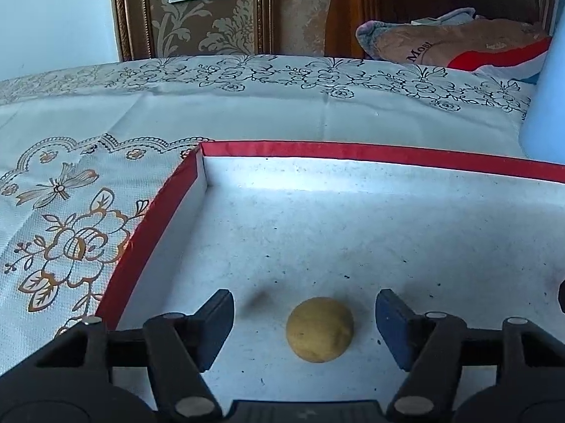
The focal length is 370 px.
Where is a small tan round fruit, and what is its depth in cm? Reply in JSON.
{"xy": [321, 322], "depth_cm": 14.6}
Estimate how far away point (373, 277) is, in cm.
19.3
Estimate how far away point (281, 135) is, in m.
0.31
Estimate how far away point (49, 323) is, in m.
0.16
